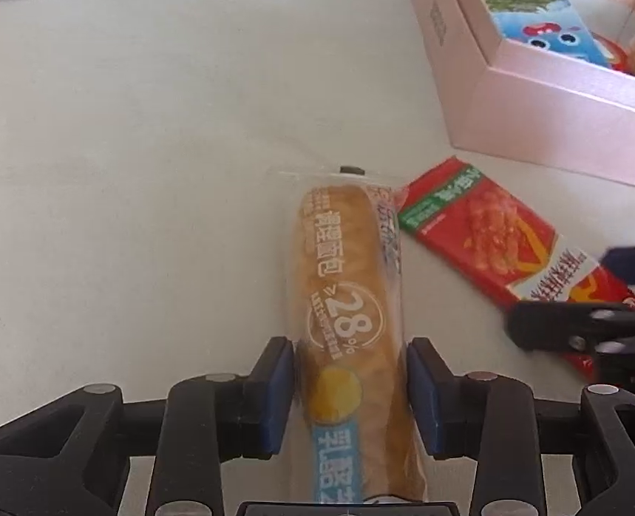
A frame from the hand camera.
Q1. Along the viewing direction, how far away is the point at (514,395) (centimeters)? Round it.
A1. 9 centimeters

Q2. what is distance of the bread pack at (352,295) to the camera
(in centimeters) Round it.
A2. 14 centimeters

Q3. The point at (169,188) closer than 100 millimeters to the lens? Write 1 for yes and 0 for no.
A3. 0

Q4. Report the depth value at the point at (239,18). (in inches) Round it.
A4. 13 inches

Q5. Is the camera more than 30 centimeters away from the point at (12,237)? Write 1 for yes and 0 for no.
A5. 0

